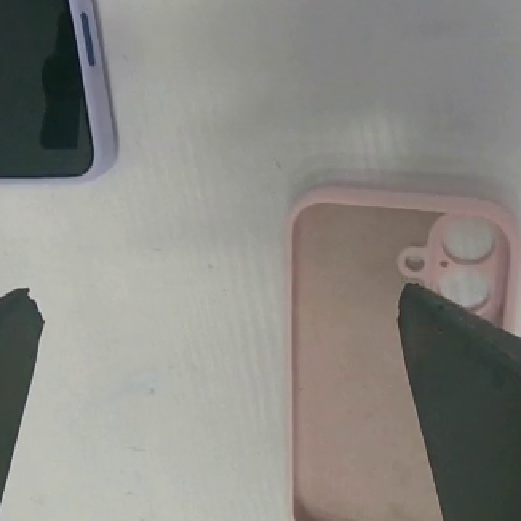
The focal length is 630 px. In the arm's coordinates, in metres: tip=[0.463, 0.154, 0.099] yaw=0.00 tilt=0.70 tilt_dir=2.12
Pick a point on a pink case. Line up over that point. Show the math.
Pink case: at (366, 502)
Spot straight below the gripper: (313, 214)
Offset right in the picture ≈ 0.025 m
Offset up in the picture ≈ -0.120 m
Picture right, in the arm's axes = (cos(yaw), sin(yaw)) = (cos(0.00), sin(0.00)) = (1.000, 0.000)
Picture up, in the arm's axes = (-sin(yaw), cos(yaw)) = (0.000, 1.000)
Move = offset right × picture right + offset up × picture up = 0.025 × (1.000, 0.000) + (-0.120) × (0.000, 1.000) = (0.025, -0.120) m
Goal = tip + move = (0.463, 0.154) + (0.025, -0.120) = (0.488, 0.034) m
Distance to move = √(0.025² + (-0.120)²) = 0.123 m
Lined up before moving (within 0.02 m)? 0.123 ≥ 0.02, so no
